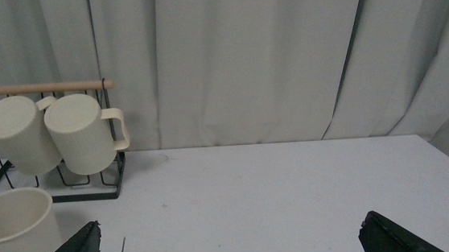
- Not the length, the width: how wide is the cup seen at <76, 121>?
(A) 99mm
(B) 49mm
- A
